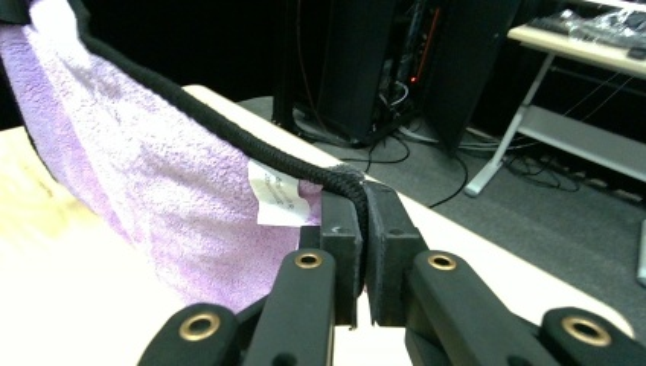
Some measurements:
Q1. From where this photo was taken, how far away is the spot at column 319, row 284 (m)? Just the number.
A1. 0.06

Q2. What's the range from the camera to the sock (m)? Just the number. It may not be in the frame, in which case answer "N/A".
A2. N/A

Q3. Find the white label. Give the pixel, then the depth in m. It may not be in the frame, in which case answer "N/A".
A3. column 278, row 197, 0.12m

Q4. How far back from the lens is the spot at column 488, row 69 (m)? Just the number.
A4. 1.44

